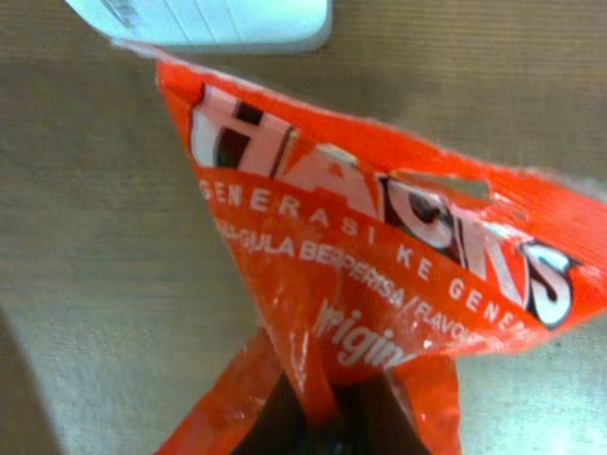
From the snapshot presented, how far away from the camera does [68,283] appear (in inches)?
7.22

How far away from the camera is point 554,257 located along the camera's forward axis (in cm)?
16.4

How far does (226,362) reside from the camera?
0.589 feet

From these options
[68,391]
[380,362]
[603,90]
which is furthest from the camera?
[68,391]

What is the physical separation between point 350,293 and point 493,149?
0.117 m

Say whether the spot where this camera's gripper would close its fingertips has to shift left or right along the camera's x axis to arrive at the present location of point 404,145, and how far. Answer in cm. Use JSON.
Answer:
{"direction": "right", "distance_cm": 3.6}

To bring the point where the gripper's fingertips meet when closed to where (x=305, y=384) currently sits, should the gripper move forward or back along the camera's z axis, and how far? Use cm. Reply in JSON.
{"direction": "back", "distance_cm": 2.4}

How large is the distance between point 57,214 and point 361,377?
0.524 feet

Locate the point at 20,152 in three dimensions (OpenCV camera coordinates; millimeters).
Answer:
(-120, -32, 182)

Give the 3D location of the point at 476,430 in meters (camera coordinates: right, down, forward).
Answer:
(0.075, 0.088, 0.172)

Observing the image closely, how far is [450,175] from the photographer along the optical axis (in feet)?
0.547

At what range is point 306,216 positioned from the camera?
9.2 centimetres

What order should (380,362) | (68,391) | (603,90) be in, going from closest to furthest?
(380,362) → (603,90) → (68,391)

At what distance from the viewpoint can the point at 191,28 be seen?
160mm

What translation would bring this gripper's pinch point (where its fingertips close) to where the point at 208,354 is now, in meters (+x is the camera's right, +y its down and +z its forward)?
(-0.047, 0.020, 0.085)

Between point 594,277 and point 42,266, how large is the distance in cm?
23.6

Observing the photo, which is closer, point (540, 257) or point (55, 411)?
point (540, 257)

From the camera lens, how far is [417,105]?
16.7 cm

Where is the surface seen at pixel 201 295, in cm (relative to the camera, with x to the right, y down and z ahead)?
(-4.3, 2.9, 17.9)

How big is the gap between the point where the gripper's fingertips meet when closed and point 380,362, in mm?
18

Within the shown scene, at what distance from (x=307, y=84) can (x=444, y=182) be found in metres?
0.070

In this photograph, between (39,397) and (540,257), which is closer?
(540,257)

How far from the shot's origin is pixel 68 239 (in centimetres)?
18.2

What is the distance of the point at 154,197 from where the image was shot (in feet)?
0.585

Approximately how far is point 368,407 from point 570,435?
15.7 cm

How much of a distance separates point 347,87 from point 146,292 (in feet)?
0.400
